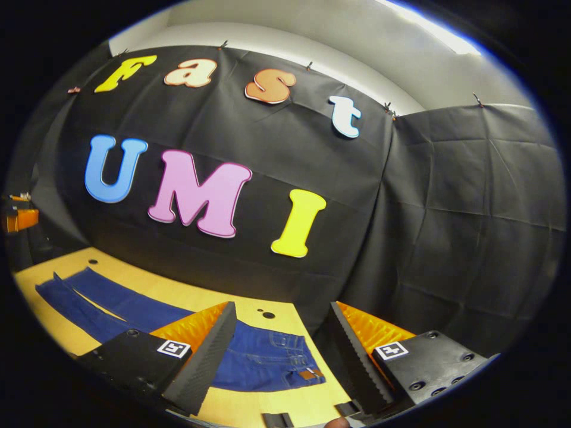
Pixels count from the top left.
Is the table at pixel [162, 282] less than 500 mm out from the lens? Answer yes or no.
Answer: no
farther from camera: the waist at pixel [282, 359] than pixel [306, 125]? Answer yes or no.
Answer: no
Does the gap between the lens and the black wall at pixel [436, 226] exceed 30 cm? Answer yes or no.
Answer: yes
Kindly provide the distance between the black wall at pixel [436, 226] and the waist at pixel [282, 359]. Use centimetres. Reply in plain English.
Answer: In the real scene, the black wall at pixel [436, 226] and the waist at pixel [282, 359] are separated by 80.9 cm, point to point.
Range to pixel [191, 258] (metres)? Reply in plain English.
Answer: Pixel [191, 258] appears at a camera distance of 0.708 m.
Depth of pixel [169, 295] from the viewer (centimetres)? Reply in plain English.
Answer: The distance from the camera to pixel [169, 295] is 58.3 cm.
